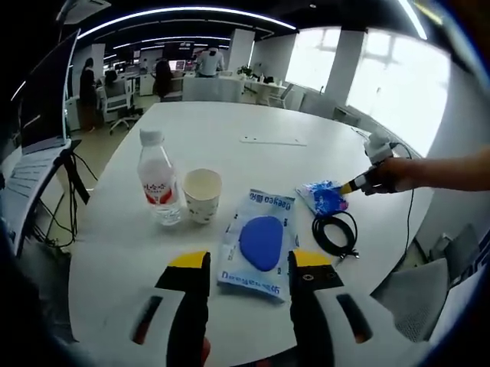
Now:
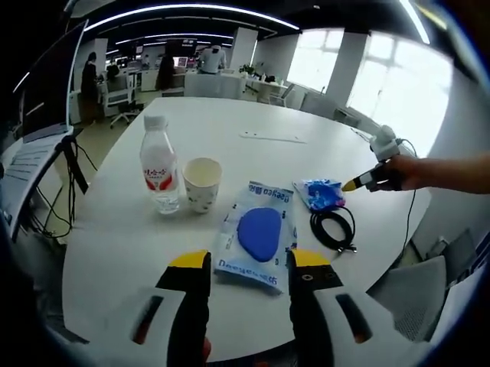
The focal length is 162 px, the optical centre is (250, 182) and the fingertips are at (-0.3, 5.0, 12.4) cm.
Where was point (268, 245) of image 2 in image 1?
[270, 254]
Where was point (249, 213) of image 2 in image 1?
[251, 223]
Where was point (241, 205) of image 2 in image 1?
[242, 214]
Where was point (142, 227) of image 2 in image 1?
[144, 239]
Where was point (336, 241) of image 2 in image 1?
[338, 248]
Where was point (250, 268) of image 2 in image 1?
[253, 279]
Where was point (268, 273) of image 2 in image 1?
[270, 283]
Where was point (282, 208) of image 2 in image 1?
[283, 216]
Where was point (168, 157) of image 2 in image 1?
[167, 171]
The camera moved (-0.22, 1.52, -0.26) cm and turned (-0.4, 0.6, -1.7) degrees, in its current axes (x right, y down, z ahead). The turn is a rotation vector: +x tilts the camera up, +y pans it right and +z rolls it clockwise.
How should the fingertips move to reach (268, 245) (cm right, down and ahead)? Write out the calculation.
In image 1: (270, 254)
Lens distortion: small
Corrected for the turn = (270, 254) rotated by (0.4, -0.6, 1.7) degrees = (266, 253)
Parallax in y = 253 − 245 = 8 px, too small to triangulate
Depth ≈ 24.9 cm
Right of the camera ≈ 3.0 cm
Down from the camera ≈ 10.2 cm
Offset = (right, down, depth) − fingertips = (3.0, 10.2, 24.9) − (-0.3, 5.0, 12.4) = (3.3, 5.2, 12.5) cm
Between the fingers? no
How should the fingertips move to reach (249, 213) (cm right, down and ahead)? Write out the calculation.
In image 1: (251, 223)
Lens distortion: small
Corrected for the turn = (251, 223) rotated by (0.4, -0.6, 1.7) degrees = (248, 222)
Parallax in y = 222 − 213 = 9 px, too small to triangulate
Depth ≈ 29.2 cm
Right of the camera ≈ 0.0 cm
Down from the camera ≈ 5.7 cm
Offset = (right, down, depth) − fingertips = (0.0, 5.7, 29.2) − (-0.3, 5.0, 12.4) = (0.3, 0.7, 16.8) cm
Between the fingers? no
